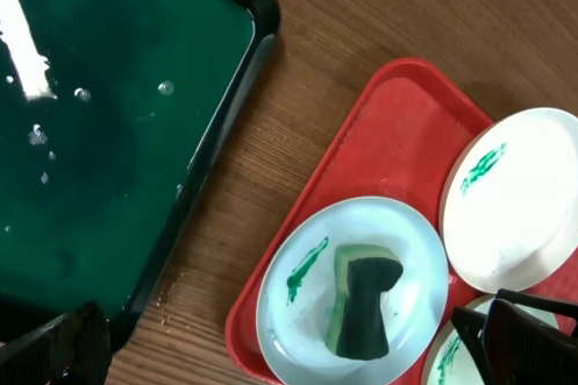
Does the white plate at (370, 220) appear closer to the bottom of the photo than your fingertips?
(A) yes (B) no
B

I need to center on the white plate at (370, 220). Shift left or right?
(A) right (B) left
A

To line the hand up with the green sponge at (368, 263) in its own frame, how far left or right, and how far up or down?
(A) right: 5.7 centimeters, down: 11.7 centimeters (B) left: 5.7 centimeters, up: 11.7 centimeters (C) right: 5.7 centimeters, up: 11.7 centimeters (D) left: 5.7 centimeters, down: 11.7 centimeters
A

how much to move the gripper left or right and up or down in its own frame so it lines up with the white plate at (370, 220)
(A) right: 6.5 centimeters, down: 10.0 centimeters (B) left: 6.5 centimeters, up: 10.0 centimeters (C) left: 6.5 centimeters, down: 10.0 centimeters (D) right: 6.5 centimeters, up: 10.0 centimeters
A

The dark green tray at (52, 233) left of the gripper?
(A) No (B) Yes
B

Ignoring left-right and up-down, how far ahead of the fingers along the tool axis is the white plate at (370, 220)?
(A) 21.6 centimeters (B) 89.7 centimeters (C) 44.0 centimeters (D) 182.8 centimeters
A

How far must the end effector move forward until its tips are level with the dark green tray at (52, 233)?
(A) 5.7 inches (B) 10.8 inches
A

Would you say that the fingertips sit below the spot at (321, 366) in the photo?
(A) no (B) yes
A

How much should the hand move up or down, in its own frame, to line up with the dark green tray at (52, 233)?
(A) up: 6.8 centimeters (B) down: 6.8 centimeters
B

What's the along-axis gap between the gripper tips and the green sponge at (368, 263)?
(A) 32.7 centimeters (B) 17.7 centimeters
B

